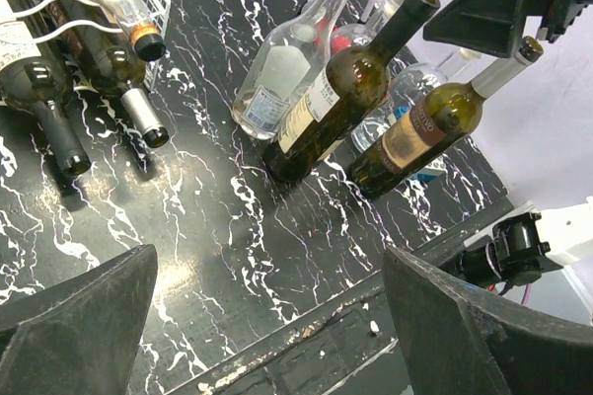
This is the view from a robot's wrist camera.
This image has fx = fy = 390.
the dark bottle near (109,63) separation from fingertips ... 39.4 cm.
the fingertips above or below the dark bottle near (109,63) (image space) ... Below.
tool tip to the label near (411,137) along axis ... 31.3 cm.
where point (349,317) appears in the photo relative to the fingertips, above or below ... Below.
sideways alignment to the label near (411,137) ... 18.2 cm to the right.
